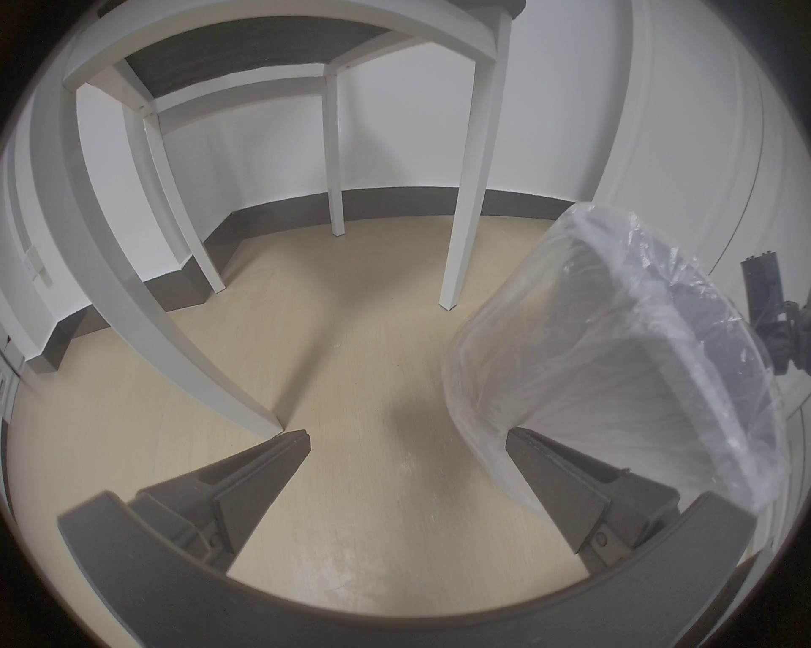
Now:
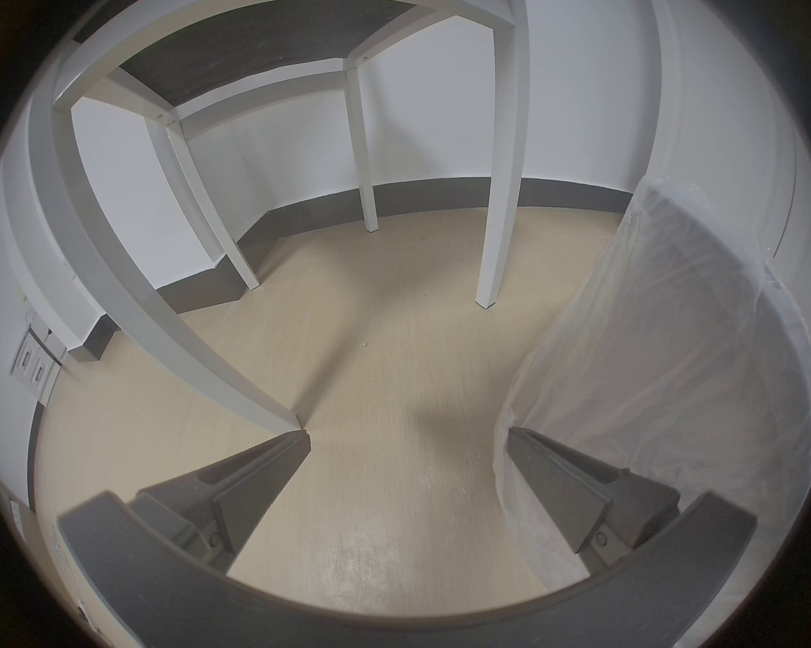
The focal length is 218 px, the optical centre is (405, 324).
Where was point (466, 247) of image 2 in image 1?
[429, 253]
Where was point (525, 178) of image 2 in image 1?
[488, 190]
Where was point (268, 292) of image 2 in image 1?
[235, 296]
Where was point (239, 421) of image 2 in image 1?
[217, 428]
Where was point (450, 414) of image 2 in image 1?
[423, 406]
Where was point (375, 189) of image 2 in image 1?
[344, 194]
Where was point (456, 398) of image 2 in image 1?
[427, 391]
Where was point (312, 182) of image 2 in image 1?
[280, 183]
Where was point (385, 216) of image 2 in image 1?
[351, 220]
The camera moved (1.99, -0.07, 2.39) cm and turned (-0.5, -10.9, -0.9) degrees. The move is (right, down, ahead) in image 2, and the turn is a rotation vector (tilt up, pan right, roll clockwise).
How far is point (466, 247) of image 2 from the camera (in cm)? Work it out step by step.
Match in image 1: (429, 253)
Lens distortion: small
With the camera's turn undone = (429, 253) rotated by (0.5, 10.9, 0.9) degrees = (474, 249)
Shift in x = 474 - 466 = 8 px, too small to triangulate
Depth by eye: about 45.6 cm
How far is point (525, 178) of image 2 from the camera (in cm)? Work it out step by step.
Match in image 1: (488, 190)
Lens distortion: too large to triangulate
Depth by eye: about 53.6 cm
